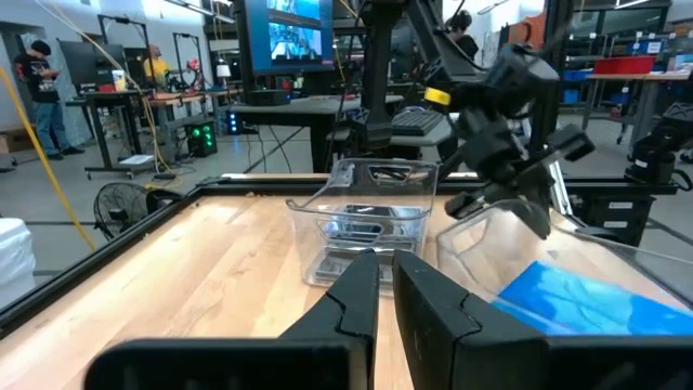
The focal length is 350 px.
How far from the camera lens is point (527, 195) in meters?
0.428

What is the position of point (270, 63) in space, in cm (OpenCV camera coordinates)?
(-27.2, -46.5, 119.9)

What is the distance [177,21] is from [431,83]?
528.2cm

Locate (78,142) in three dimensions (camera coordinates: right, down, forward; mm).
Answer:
(-3360, -699, 4299)

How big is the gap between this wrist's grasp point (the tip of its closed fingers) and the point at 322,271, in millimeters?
339

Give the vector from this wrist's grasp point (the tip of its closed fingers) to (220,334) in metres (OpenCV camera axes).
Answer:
(-0.145, 0.123, 0.256)

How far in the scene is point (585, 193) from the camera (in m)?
0.744

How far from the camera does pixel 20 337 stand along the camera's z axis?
1.206ft

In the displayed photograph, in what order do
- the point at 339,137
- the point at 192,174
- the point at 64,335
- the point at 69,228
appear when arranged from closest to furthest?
the point at 64,335 < the point at 339,137 < the point at 69,228 < the point at 192,174

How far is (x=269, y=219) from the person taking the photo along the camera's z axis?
65.0 cm

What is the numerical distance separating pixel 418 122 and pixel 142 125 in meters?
3.795

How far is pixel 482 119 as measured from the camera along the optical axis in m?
0.445

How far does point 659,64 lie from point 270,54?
426.0 cm

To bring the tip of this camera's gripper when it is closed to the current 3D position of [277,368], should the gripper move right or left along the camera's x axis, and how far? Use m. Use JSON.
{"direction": "left", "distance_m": 0.017}

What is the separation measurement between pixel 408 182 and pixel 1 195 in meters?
4.321

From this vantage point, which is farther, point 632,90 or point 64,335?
point 632,90

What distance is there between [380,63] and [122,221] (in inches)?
67.62

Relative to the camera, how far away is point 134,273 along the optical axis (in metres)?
0.485

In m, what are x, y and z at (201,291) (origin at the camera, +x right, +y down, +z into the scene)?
(-0.185, 0.117, 0.438)

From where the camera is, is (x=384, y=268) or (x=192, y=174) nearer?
(x=384, y=268)

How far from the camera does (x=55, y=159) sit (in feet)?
14.247

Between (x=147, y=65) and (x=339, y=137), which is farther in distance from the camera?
(x=147, y=65)

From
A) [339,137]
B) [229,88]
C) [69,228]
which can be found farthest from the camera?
[229,88]

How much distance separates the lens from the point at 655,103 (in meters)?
3.339

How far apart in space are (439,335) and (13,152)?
5770 millimetres

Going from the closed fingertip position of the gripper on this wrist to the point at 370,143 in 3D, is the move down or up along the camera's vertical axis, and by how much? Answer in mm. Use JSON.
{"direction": "up", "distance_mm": 129}

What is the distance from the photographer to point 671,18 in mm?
3662
